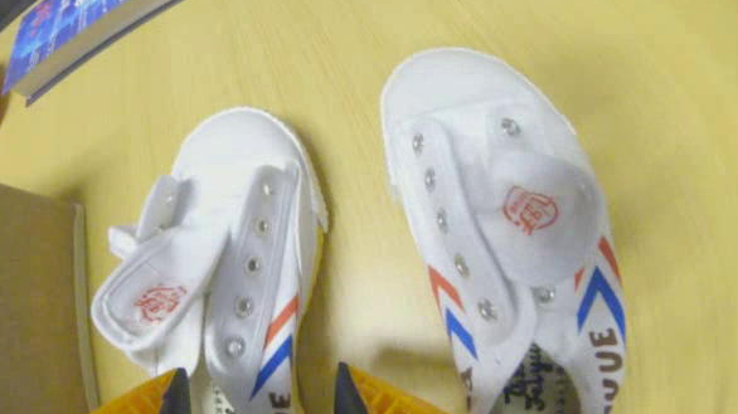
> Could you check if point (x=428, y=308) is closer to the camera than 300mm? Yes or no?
yes
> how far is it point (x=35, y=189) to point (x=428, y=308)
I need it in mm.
362mm
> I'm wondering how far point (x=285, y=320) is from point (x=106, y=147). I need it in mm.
239mm
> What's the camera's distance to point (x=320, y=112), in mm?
246mm
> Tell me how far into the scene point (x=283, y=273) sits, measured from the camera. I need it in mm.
176mm
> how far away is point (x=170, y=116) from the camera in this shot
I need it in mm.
272mm
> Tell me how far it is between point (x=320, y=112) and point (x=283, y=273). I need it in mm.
123mm
